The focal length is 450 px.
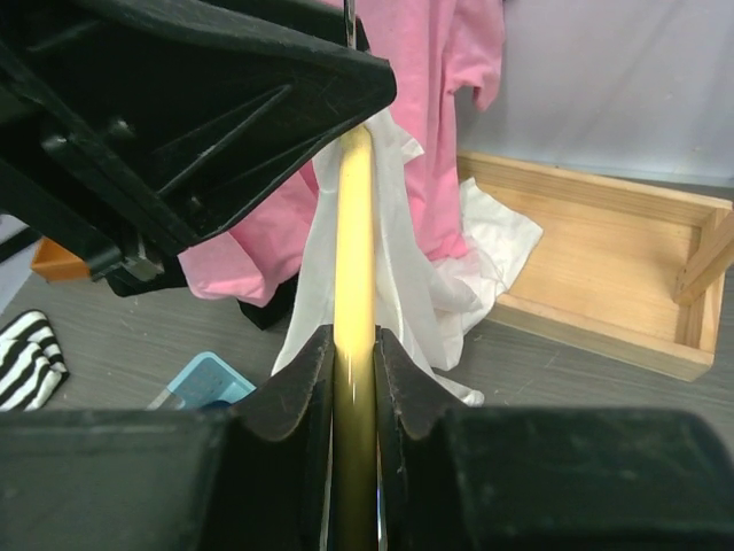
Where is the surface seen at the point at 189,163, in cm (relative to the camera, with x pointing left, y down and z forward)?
(4.5, -3.1, 11.9)

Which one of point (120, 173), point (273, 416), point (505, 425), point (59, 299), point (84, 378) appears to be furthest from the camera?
point (59, 299)

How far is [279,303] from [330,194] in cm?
46.9

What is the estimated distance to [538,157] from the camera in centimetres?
73.2

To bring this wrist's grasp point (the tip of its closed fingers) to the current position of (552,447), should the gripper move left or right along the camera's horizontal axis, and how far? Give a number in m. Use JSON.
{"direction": "right", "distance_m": 0.016}

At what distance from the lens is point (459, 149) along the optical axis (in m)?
0.695

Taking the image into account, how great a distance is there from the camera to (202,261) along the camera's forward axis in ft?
1.316

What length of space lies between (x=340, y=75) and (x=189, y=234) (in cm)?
6.3

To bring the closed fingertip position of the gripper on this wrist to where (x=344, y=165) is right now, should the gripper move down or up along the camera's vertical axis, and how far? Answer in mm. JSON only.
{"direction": "up", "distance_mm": 57}

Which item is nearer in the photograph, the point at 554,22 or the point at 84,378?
the point at 554,22

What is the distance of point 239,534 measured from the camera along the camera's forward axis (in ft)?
0.146

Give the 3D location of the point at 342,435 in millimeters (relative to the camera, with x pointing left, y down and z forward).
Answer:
(5, 38, 109)

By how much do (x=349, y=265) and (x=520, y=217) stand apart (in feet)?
1.889

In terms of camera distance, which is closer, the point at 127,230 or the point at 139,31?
the point at 139,31

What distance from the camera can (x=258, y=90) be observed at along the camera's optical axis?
12.1cm

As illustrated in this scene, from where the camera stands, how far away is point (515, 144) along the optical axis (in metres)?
0.723

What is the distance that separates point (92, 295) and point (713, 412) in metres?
0.876

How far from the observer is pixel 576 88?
61.3 centimetres

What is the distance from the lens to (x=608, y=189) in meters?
0.618

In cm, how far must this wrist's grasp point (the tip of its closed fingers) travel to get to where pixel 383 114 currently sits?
8.9

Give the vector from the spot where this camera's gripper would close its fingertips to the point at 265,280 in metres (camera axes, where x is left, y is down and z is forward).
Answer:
(0.084, -0.018, 0.259)

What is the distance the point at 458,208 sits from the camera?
0.596 m

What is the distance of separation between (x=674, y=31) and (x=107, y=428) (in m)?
0.689

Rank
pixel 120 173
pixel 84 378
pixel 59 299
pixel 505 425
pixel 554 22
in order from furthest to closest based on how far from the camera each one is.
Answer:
pixel 59 299 → pixel 84 378 → pixel 554 22 → pixel 120 173 → pixel 505 425

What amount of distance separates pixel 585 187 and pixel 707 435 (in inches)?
26.73

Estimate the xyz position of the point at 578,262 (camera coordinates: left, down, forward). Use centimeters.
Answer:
(-29.5, -2.5, 60.8)

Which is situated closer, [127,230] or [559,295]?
[127,230]
